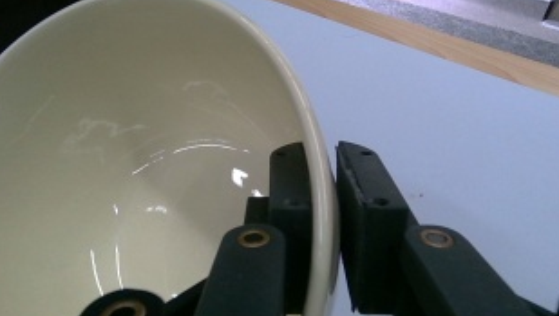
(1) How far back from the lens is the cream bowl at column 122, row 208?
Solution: 7.3 inches
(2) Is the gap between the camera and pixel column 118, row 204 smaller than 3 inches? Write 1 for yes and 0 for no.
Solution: 0
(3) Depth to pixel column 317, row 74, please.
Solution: 13.5 inches
